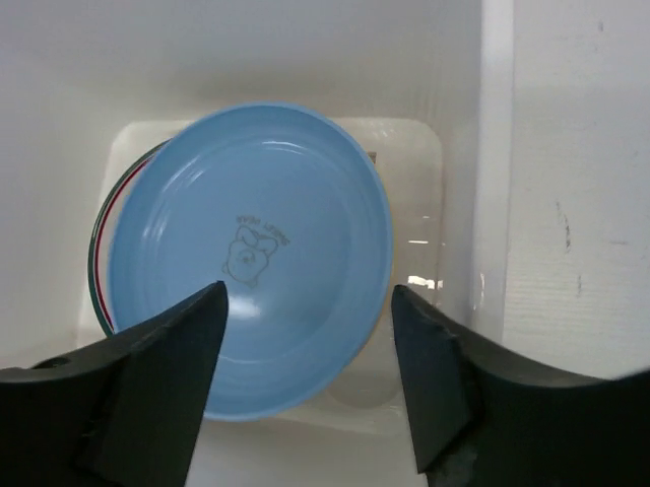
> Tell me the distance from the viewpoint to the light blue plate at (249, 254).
It's about 27.4 cm away.
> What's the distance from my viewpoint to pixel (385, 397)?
About 28.8 cm from the camera.
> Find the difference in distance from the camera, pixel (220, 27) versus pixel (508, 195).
About 9.9 cm.
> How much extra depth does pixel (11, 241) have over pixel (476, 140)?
Looks like 15.3 cm.
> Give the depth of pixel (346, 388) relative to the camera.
Around 29.6 cm.
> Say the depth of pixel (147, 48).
That's 26.7 cm.
